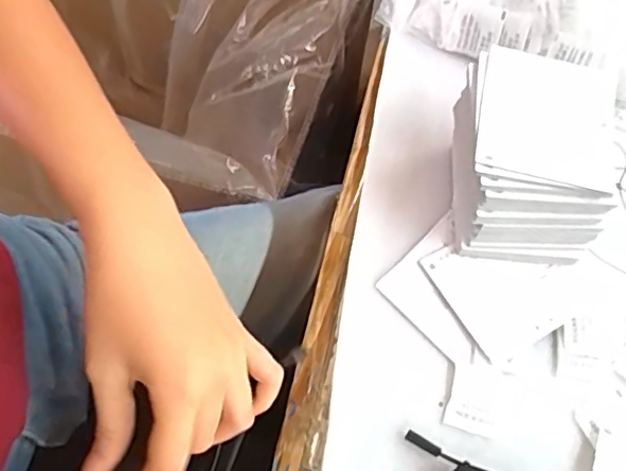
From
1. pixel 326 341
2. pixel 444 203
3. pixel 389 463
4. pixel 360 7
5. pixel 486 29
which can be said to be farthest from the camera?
pixel 360 7

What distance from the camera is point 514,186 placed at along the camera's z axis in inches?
14.45

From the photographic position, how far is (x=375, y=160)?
0.46m

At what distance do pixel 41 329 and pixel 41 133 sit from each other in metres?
0.13

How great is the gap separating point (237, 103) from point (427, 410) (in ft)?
2.00

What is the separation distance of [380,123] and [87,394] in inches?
11.28

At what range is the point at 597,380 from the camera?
1.270ft

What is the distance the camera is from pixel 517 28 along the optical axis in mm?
491

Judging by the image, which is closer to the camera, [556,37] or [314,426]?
[314,426]

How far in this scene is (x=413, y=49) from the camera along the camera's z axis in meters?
0.52

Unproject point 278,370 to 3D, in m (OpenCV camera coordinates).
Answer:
(-0.019, 0.075, 0.327)

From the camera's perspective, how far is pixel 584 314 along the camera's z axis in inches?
15.93

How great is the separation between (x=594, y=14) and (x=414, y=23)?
147mm

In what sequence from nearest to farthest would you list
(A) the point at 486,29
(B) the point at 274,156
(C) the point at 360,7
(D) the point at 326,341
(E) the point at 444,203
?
(D) the point at 326,341 → (E) the point at 444,203 → (A) the point at 486,29 → (B) the point at 274,156 → (C) the point at 360,7

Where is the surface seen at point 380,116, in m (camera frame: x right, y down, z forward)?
(0.055, -0.095, 0.479)

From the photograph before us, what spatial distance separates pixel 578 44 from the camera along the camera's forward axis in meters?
0.48

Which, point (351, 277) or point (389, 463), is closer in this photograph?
point (389, 463)

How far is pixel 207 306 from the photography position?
0.29m

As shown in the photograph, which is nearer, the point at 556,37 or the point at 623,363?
the point at 623,363

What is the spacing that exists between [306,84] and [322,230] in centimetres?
24.8

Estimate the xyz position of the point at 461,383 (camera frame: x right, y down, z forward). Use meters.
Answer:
(0.099, 0.098, 0.382)

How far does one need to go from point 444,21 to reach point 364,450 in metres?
0.36

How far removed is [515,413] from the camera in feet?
1.23
